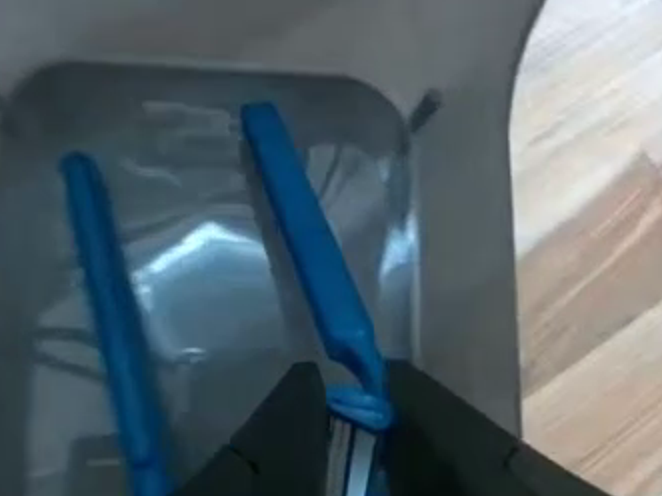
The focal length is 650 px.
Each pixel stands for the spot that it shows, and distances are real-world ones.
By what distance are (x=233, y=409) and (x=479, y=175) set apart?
104 millimetres

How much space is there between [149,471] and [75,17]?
139 mm

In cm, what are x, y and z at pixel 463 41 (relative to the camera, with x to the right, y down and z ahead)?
(4.3, -6.8, 21.7)

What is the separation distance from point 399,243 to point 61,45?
120 millimetres

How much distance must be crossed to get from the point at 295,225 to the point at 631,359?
0.120 metres

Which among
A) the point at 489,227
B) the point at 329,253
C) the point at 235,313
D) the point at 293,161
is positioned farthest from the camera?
the point at 489,227

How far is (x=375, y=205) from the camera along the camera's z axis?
19.6cm

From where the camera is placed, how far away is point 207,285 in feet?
0.600

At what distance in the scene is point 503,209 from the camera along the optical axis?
0.205 m

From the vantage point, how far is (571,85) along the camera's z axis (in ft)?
0.717

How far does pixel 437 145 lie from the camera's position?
8.08 inches

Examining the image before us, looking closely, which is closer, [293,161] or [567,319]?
[293,161]

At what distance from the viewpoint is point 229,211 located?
0.188 m

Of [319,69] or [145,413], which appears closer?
[145,413]

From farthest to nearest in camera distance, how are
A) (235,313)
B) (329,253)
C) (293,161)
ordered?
(235,313)
(293,161)
(329,253)

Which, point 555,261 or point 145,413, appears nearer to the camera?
point 145,413

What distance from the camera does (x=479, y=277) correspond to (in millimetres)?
199

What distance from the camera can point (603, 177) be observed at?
212 mm

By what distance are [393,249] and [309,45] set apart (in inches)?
2.79

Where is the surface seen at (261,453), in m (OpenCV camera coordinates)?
(-0.008, 0.023, 0.071)

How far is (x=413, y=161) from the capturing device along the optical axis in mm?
202

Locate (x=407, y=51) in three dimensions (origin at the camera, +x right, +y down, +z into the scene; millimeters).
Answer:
(24, -63, 212)

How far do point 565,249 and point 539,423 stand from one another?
54 millimetres
